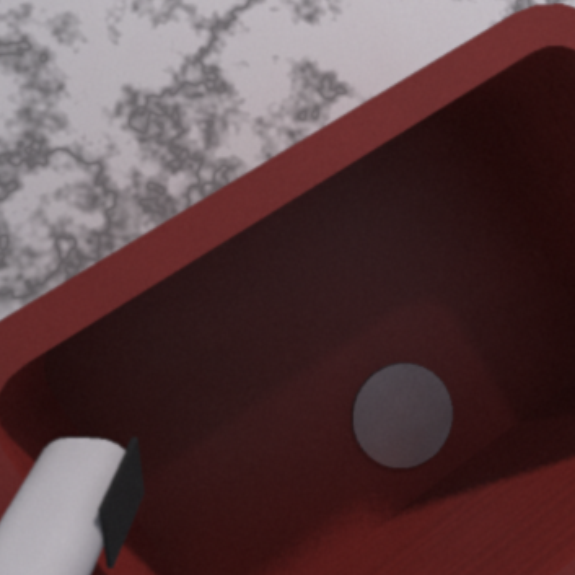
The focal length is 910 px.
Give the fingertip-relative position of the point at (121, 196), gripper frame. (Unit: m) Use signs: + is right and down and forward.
-0.072, -0.011, 0.075
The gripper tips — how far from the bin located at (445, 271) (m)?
0.085
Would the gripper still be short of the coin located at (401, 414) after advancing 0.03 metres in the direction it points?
yes
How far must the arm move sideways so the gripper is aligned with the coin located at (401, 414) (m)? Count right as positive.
-0.013
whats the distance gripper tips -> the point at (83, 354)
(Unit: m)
0.097
